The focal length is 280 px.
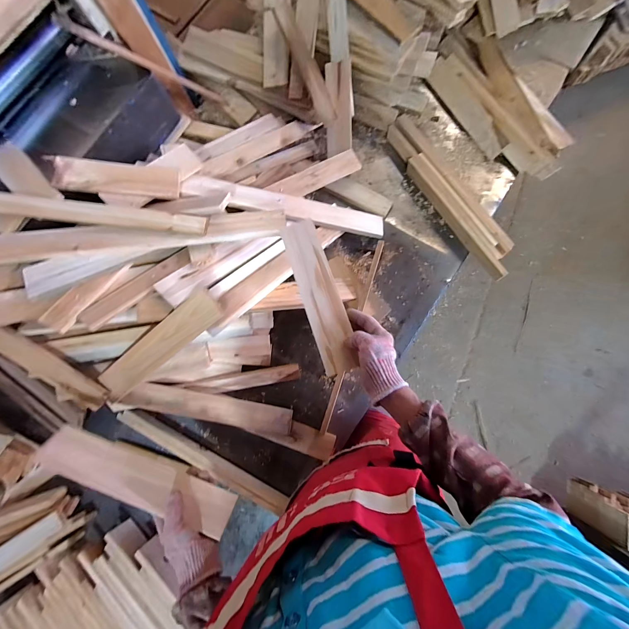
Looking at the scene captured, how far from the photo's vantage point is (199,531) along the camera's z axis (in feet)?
1.514

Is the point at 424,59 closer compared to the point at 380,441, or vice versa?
the point at 380,441

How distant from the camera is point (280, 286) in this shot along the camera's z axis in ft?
2.195

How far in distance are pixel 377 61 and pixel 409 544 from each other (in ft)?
3.356

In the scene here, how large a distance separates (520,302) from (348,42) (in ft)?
4.181

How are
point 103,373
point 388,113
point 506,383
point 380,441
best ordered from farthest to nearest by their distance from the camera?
point 506,383, point 388,113, point 103,373, point 380,441

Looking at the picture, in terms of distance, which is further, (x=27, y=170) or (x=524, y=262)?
(x=524, y=262)

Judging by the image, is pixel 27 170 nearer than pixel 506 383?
Yes

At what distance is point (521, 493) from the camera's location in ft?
1.048

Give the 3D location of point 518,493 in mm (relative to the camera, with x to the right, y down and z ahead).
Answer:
(237, 208, 321)

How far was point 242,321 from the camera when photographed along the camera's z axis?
2.174ft

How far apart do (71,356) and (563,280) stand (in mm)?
1871

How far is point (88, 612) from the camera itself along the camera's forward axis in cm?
62.3

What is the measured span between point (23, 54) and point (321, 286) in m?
0.830

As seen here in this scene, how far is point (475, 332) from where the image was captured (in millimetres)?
1312

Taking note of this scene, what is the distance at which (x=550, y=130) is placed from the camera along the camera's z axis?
29.63 inches

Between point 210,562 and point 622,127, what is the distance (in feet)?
8.304

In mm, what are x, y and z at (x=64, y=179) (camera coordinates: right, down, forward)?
(-537, -290, 592)

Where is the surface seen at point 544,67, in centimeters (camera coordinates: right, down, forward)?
(68.9, -74.0, 82.6)

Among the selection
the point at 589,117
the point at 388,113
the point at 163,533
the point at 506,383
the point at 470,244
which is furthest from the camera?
the point at 589,117

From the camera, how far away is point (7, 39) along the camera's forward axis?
561 mm

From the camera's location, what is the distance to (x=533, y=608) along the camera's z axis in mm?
160

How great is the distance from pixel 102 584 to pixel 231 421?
44.5 cm
